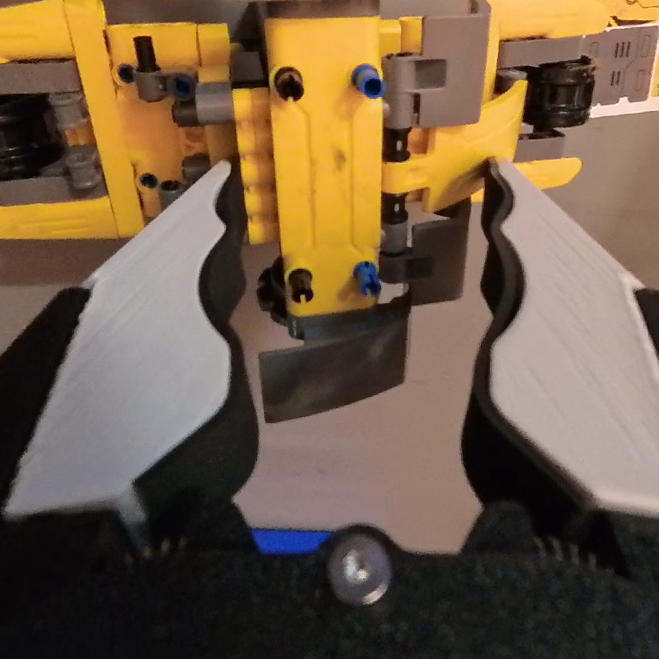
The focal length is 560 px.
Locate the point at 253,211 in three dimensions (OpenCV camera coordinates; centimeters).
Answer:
(-1.8, -3.0, 13.6)

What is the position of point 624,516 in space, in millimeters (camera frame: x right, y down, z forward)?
(33, 19, 64)

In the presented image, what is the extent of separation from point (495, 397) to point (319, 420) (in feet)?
0.865

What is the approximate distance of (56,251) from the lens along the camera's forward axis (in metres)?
0.253

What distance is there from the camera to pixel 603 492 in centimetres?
6.5

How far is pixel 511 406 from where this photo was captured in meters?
0.074

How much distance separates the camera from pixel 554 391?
75mm

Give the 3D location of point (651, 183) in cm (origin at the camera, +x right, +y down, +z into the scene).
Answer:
(17.0, -7.7, 26.9)

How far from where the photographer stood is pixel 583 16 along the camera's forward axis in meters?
0.153

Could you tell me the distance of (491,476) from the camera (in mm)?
79

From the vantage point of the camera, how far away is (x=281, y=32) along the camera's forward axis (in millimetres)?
102

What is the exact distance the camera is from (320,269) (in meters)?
0.137

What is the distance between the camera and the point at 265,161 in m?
0.128
